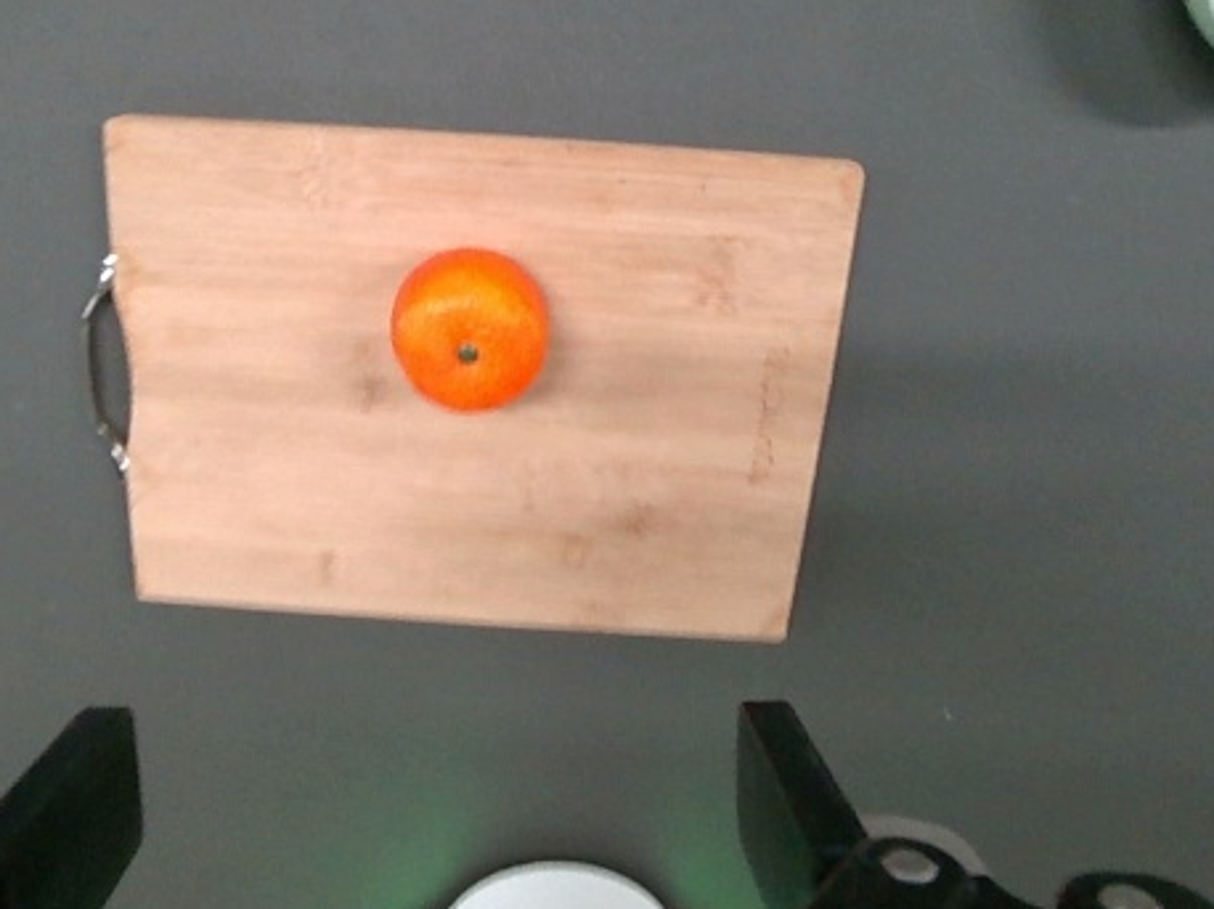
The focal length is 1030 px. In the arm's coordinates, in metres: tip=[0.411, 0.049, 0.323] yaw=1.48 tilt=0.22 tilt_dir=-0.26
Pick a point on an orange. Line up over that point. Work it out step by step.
Orange: pixel (473, 324)
Going straight down, the gripper lands at: (503, 340)
Error right in the picture ≈ -0.013 m
Error up in the picture ≈ 0.007 m
Picture right, in the arm's axes = (cos(yaw), sin(yaw)) = (cos(1.48), sin(1.48)) = (0.091, 0.996)
Picture up, in the arm's axes = (-sin(yaw), cos(yaw)) = (-0.996, 0.091)
Move = error right · picture right + error up · picture up = -0.013 · (0.091, 0.996) + 0.007 · (-0.996, 0.091) = (-0.008, -0.012) m
Goal = tip + move = (0.411, 0.049) + (-0.008, -0.012) = (0.403, 0.037) m
Length of the move = √((-0.008)² + (-0.012)²) = 0.014 m
Lined up already (within 0.02 m)? 0.014 < 0.02, so yes
